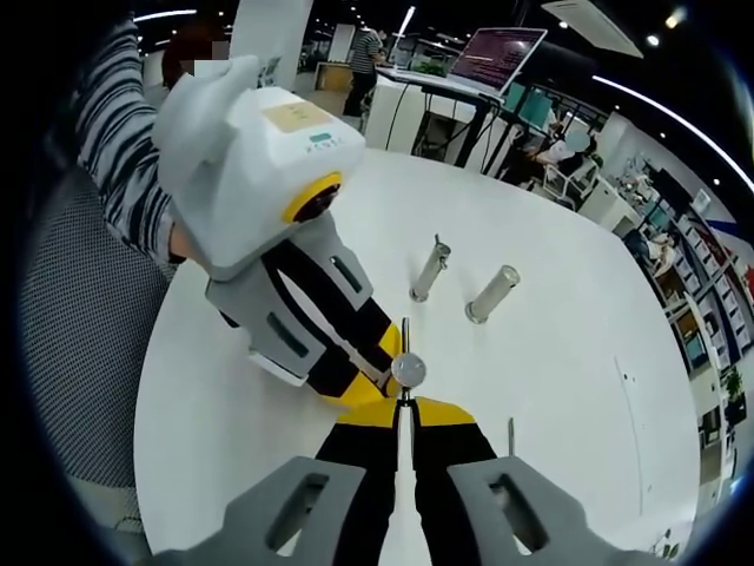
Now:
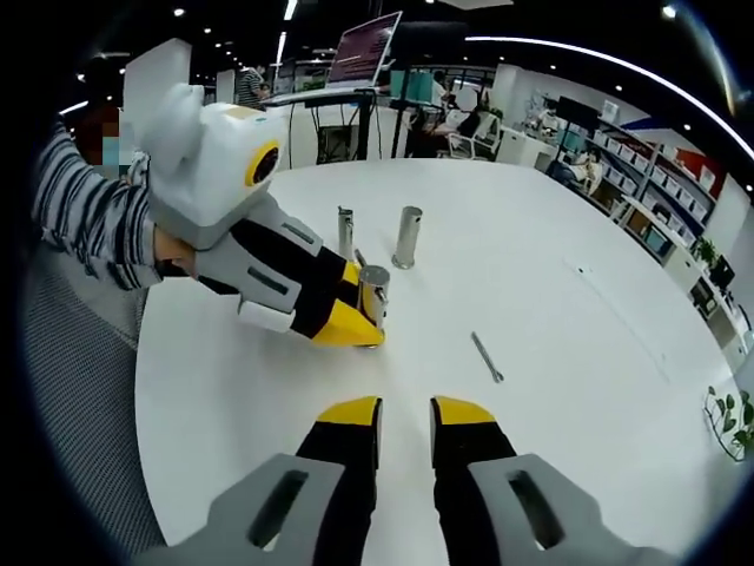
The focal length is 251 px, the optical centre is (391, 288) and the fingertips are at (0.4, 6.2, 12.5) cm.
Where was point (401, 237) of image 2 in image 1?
[486, 291]
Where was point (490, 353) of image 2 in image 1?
[516, 440]
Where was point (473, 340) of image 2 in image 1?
[507, 424]
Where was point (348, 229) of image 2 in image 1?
[438, 266]
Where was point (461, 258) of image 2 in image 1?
[530, 330]
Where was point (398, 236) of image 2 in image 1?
[484, 288]
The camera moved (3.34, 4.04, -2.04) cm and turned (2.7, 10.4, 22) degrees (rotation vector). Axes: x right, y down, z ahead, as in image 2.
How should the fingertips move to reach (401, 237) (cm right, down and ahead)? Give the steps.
Same point in image 1: (486, 291)
Lens distortion: small
Without the rotation = (486, 291) rotated by (-2.7, -10.4, -22) degrees = (434, 276)
Parallax in y = 276 - 237 = 39 px
Pixels from centre = 276 - 288 = -12 px
Depth = (focal length × move down - pixels from centre × move ahead) / parallax = (251 × 4.04 - (-12) × (-2.04)) / 39 = (1014.04 - 24.48) / 39 = 989.56 / 39 = 25.4 cm
Right of the camera ≈ 1.0 cm
Down from the camera ≈ -5.3 cm
From the fingertips = (right, down, depth) - fingertips = (1.0, -5.3, 25.4) - (0.4, 6.2, 12.5) = (0.6, -11.5, 12.9) cm
Between the fingers? no
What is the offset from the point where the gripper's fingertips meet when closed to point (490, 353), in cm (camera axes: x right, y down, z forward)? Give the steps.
Same point in image 1: (516, 440)
Lens distortion: too large to triangulate
Depth by eye ≈ 20.0 cm
Right of the camera ≈ 8.6 cm
Down from the camera ≈ 5.6 cm
From the fingertips = (right, down, depth) - fingertips = (8.6, 5.6, 20.0) - (0.4, 6.2, 12.5) = (8.2, -0.6, 7.5) cm
Between the fingers? no
